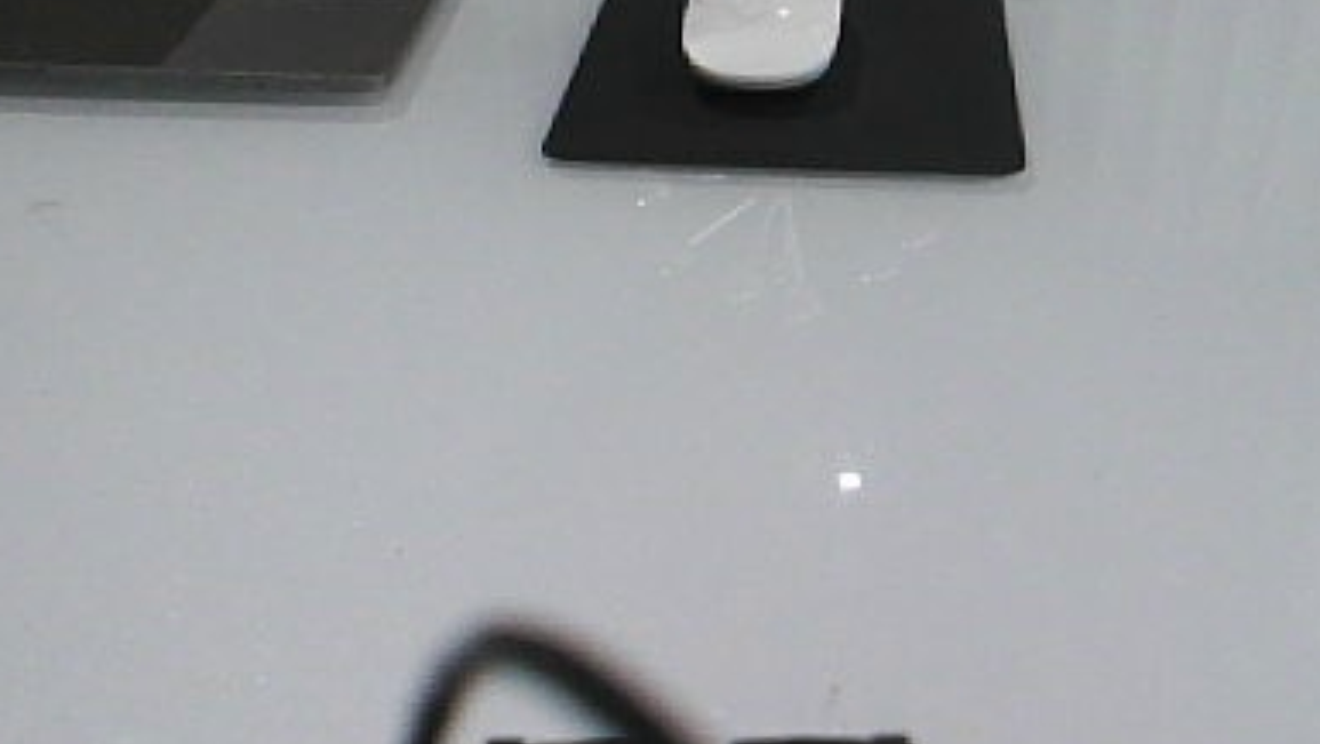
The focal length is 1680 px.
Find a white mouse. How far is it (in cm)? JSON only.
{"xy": [762, 25], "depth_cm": 61.3}
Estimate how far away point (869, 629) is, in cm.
36.7
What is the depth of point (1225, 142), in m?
0.577
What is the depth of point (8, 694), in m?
0.353
